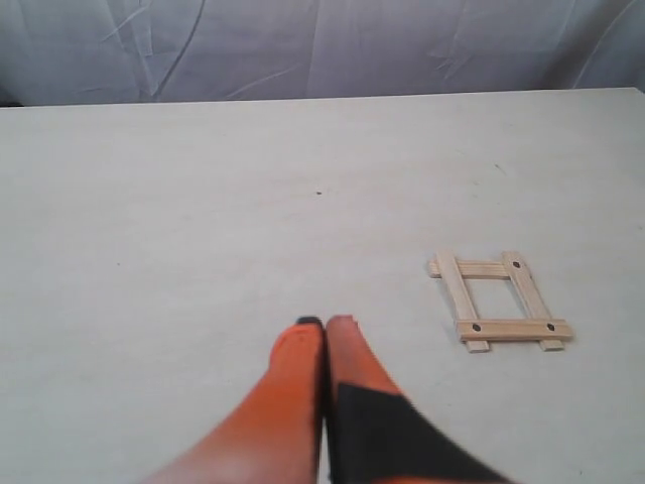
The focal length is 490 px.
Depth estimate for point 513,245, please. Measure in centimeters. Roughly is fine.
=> 55
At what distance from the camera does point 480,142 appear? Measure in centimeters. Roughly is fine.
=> 70
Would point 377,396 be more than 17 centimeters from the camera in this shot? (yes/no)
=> no
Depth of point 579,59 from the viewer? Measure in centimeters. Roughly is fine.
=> 97
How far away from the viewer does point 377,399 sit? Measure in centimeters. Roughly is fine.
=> 8
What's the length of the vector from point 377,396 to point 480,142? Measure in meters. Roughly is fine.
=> 0.67
